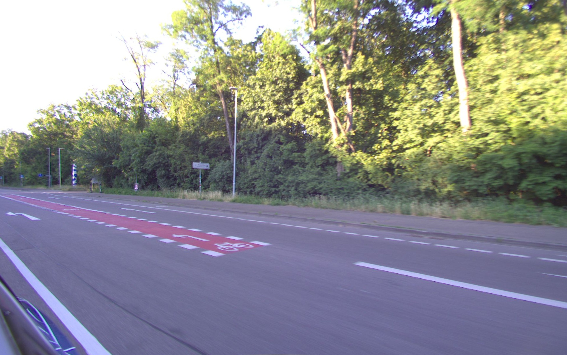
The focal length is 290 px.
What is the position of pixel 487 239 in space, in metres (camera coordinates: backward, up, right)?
(-8.67, -1.79, 6.12)

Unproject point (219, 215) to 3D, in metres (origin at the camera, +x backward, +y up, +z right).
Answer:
(-15.13, -1.95, -3.05)

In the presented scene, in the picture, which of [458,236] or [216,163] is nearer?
[458,236]

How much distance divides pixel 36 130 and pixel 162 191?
49695mm

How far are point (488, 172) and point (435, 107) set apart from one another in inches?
218

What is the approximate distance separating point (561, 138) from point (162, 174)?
2947 cm

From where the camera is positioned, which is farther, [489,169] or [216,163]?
[216,163]

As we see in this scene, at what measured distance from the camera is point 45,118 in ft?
221

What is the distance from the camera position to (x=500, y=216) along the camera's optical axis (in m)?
11.3

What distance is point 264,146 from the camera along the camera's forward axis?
936 inches

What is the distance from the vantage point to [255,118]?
2499 centimetres

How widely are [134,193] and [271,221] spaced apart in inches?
1052

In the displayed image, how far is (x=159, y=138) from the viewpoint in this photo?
33.2 m

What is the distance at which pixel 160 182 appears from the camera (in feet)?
103

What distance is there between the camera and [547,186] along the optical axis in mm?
11012

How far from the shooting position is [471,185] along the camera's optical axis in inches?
510

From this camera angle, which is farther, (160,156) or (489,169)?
(160,156)

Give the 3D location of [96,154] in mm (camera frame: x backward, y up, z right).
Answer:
(-38423, 2818, -23881)

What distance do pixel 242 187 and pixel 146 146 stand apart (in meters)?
15.3

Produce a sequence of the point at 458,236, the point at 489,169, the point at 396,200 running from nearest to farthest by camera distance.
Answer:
the point at 458,236, the point at 489,169, the point at 396,200

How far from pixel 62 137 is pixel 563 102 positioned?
81.4 m

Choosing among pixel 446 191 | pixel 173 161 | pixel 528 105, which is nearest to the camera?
pixel 528 105

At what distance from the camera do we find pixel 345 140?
1814 cm
